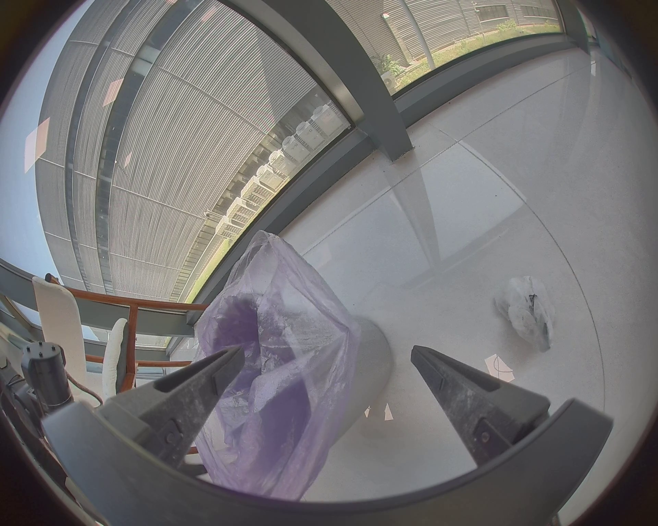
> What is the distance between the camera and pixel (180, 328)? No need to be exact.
88 centimeters.
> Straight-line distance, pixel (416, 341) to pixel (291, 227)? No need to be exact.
45 centimeters.
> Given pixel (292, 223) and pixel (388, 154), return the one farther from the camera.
Pixel (292, 223).
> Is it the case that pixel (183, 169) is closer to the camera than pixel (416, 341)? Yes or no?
No.
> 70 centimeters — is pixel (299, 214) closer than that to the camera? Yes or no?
Yes.
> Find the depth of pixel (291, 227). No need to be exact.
54 centimeters.
